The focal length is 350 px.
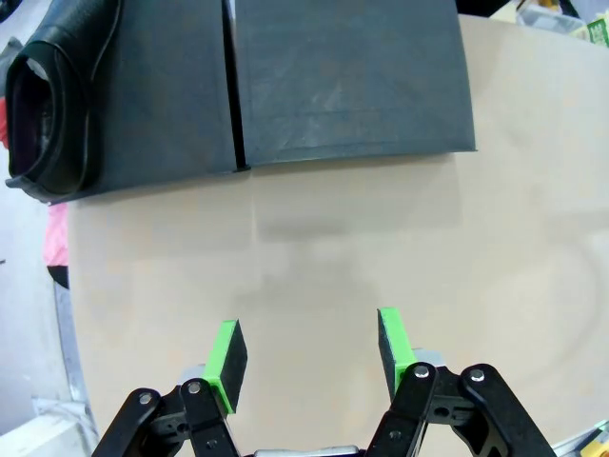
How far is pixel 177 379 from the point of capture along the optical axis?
0.34m

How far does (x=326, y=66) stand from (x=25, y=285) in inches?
68.09

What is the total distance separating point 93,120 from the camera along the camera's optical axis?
0.27 meters

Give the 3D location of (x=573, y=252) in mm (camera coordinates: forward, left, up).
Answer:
(342, -334, -24)

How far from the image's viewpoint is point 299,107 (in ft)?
0.94

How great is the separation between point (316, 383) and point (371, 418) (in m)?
0.07

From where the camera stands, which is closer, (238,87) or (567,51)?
(238,87)

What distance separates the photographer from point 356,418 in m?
0.34

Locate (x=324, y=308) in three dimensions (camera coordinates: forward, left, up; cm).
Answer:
(34.5, -1.9, -7.6)

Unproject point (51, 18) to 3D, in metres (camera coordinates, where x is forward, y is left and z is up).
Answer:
(0.191, 0.215, 0.181)

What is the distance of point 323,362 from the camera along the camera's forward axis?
1.118 ft

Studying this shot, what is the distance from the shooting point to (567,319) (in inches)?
13.21

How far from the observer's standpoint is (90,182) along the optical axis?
28.2cm

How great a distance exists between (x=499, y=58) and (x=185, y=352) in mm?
522

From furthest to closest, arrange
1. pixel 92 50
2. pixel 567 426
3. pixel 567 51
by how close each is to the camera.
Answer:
pixel 567 51 > pixel 567 426 > pixel 92 50

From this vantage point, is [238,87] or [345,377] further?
[345,377]

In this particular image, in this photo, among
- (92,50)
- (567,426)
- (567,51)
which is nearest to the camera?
(92,50)

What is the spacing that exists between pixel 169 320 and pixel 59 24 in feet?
1.02

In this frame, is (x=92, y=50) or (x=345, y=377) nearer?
(x=92, y=50)

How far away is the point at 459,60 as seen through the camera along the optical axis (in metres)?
0.28

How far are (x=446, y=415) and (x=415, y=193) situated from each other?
0.29 metres

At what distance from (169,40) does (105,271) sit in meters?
0.26

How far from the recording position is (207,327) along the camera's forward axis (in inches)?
13.61
